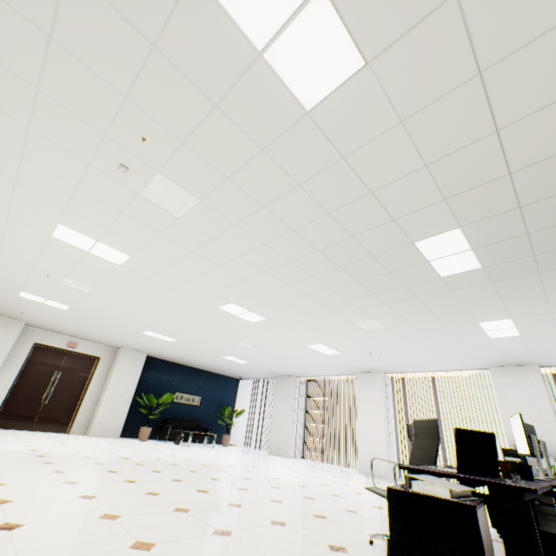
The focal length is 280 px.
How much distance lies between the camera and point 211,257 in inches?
163

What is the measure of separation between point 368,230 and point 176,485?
452 centimetres

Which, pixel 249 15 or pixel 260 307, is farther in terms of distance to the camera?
pixel 260 307

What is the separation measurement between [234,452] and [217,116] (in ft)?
36.5

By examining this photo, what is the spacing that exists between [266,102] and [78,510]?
4007 mm

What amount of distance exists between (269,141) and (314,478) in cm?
717

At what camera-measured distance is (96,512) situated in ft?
8.68

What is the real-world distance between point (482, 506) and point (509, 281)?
322cm

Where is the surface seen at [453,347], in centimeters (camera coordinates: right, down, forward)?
(408, 163, 648)

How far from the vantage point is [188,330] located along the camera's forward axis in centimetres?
767

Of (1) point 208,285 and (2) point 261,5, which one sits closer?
(2) point 261,5

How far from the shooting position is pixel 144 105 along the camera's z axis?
2.20m

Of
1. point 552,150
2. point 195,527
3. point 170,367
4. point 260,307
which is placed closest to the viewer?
point 552,150

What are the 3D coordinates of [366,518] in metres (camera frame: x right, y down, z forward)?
(1.16, 3.15, 3.64)

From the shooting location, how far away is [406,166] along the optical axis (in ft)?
7.94

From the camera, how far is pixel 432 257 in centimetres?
353

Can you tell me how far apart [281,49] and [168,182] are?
5.49 feet

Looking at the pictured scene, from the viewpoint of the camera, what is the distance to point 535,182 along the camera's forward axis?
2420 mm

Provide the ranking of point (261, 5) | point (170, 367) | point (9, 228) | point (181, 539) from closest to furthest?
point (261, 5) < point (181, 539) < point (9, 228) < point (170, 367)

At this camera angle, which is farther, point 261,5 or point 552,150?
point 552,150

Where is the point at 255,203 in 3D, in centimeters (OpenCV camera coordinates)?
(-24, -81, 303)

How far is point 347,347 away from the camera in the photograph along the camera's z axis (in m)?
7.43

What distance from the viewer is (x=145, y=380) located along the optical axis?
11344mm
